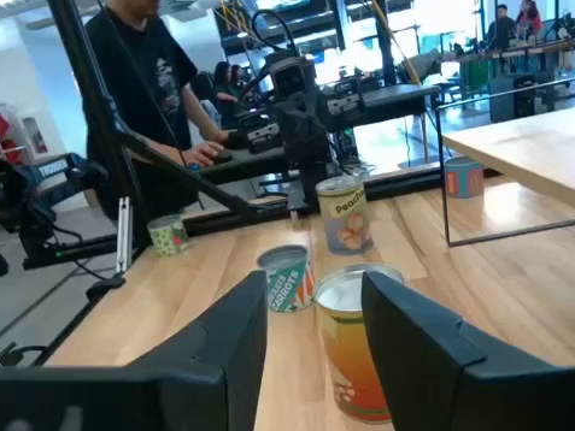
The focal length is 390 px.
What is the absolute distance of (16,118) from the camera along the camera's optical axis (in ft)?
13.77

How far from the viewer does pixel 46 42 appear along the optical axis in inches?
165.74

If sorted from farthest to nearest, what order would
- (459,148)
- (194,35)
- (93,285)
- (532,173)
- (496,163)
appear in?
(194,35), (93,285), (459,148), (496,163), (532,173)

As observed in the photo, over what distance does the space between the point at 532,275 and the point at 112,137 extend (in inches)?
27.08

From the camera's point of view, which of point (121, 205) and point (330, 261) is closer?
point (330, 261)

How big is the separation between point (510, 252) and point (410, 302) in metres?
0.46

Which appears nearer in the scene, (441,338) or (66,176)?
(441,338)

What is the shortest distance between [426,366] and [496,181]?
2.409 ft

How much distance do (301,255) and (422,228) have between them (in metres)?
0.23

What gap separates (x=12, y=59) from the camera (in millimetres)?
4116

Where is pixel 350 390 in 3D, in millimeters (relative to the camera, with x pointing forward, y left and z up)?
(282, -45, -127)

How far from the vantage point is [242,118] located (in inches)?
23.32

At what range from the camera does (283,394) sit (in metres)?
0.33

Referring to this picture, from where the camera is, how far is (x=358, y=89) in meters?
0.58

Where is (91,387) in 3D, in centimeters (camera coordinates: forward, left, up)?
(3.5, 1.8, -1.6)

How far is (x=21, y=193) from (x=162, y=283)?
1.297ft

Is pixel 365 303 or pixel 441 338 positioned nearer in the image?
pixel 441 338

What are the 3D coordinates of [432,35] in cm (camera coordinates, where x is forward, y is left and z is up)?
(338.3, -124.6, 155.2)

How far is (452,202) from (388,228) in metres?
0.13

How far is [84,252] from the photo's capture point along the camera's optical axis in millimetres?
815

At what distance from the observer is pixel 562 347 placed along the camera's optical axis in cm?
31.5

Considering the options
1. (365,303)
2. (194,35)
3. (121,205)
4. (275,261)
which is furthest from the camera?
(194,35)

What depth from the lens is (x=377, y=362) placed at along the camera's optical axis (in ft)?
0.30
